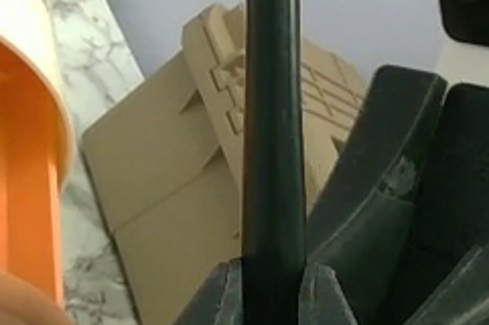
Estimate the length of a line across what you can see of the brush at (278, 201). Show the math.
Actual size ~ 1.1 cm
Edge pixels: (244, 201), (305, 201)
Size in the image = 305 - 244 = 61 px
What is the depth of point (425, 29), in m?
0.815
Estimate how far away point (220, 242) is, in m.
0.629
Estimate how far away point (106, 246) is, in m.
0.692
